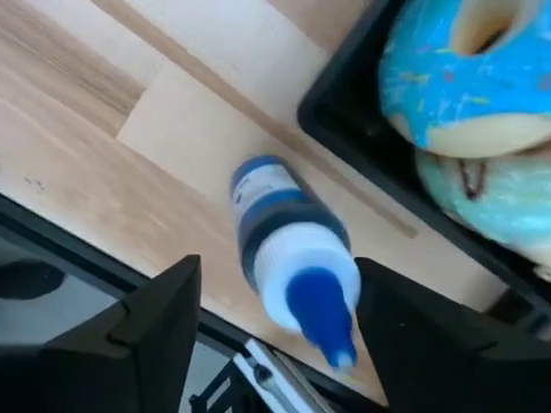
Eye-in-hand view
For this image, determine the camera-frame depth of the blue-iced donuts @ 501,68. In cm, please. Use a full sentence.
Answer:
The picture puts the blue-iced donuts @ 501,68 at a depth of 11.5 cm.
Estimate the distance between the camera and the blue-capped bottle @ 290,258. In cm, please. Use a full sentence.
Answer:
From the lens, the blue-capped bottle @ 290,258 is about 9.7 cm away.
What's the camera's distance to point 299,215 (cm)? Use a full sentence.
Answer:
Relative to the camera, point 299,215 sits at a depth of 10.8 cm.
